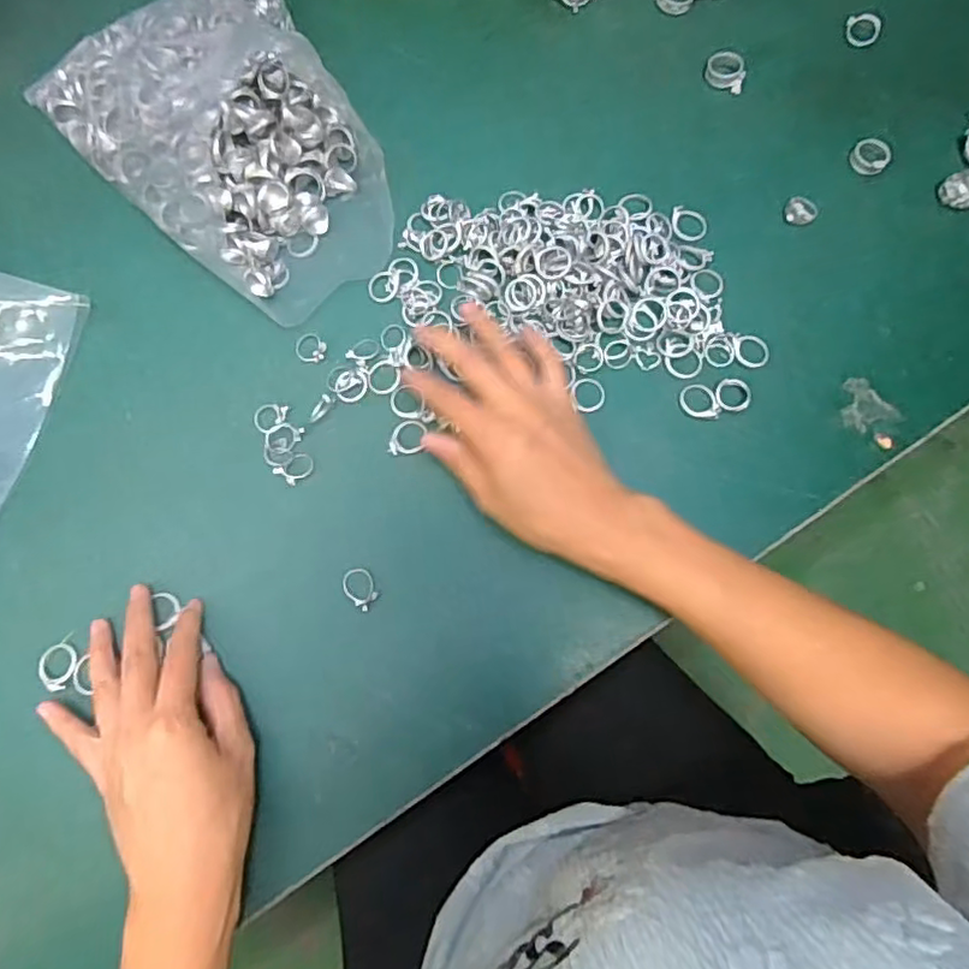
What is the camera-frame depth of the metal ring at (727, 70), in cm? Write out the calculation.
Opposite edges: (729, 50), (729, 94)
Actual size across the view: about 3.2 cm
Apparent size = 94 - 50 = 44 px
Focal length: about 690 px
Depth = focal length * actual size / apparent size = 690 * 3.2 / 44 = 50.2 cm
